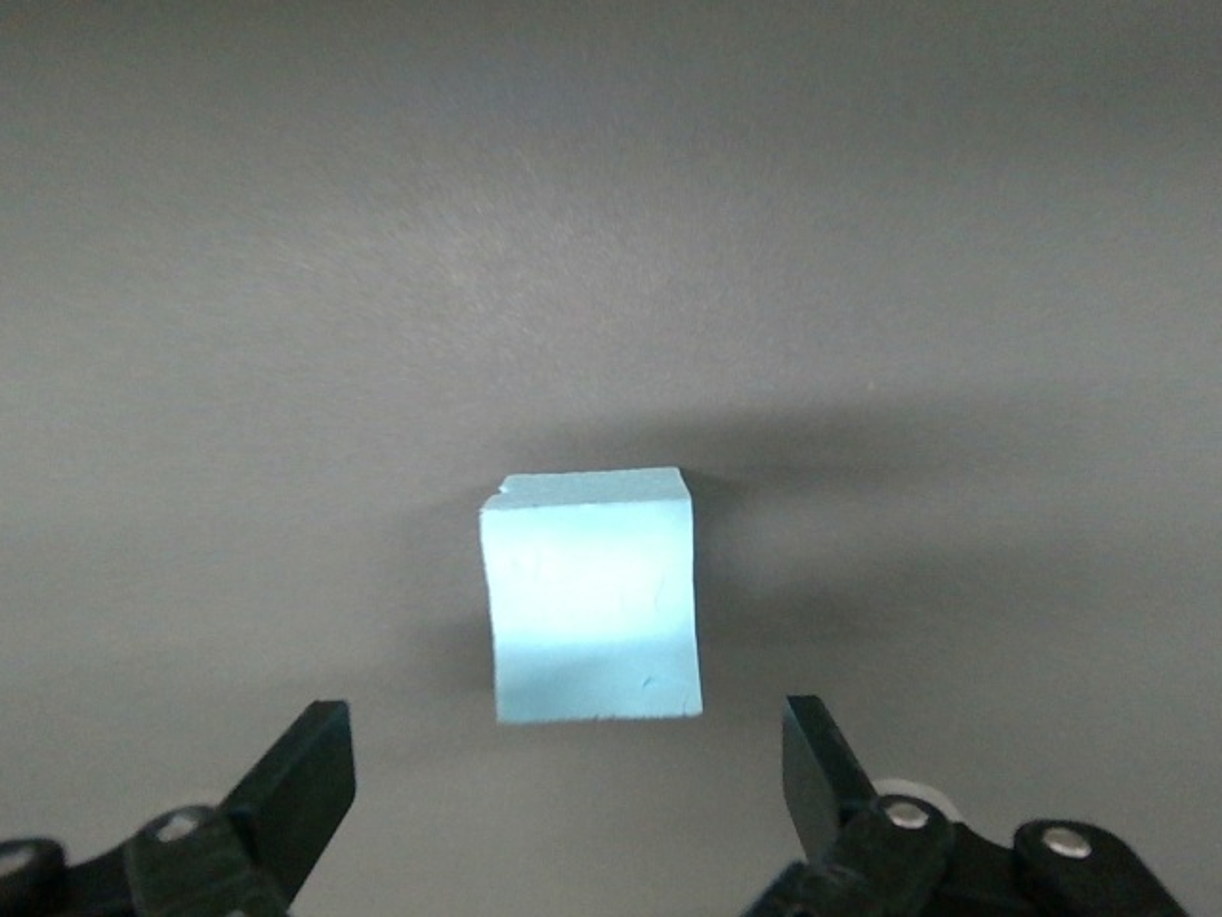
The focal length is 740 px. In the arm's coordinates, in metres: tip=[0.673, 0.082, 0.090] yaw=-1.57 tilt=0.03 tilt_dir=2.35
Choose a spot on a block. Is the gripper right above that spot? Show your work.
Block: at (587, 549)
Where the gripper would land: (580, 686)
Error right in the picture ≈ 0.003 m
Error up in the picture ≈ 0.038 m
Picture right, in the arm's axes = (cos(yaw), sin(yaw)) = (cos(-1.57), sin(-1.57)) = (0.001, -1.000)
Picture up, in the arm's axes = (-sin(yaw), cos(yaw)) = (1.000, 0.001)
Move = error right * picture right + error up * picture up = 0.003 * (0.001, -1.000) + 0.038 * (1.000, 0.001) = (0.038, -0.003) m
Target = tip + move = (0.673, 0.082) + (0.038, -0.003) = (0.711, 0.079) m
Distance to move = sqrt(0.038^2 + (-0.003)^2) = 0.038 m
Lined up (within 0.02 m)? 0.038 >= 0.02, so no
